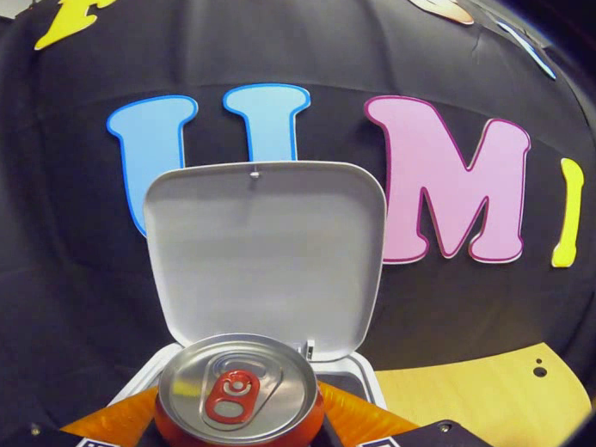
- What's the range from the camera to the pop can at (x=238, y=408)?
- About 7.5 centimetres from the camera.
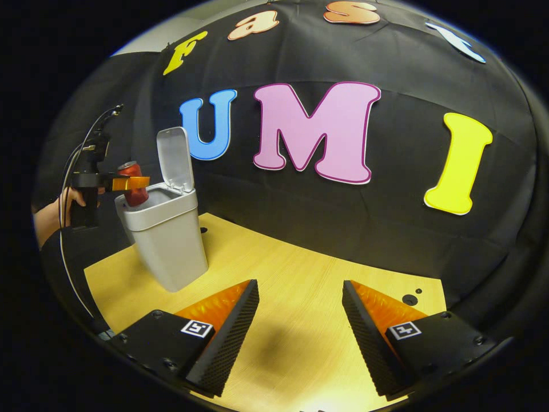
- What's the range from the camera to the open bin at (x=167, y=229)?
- About 38.2 centimetres from the camera.
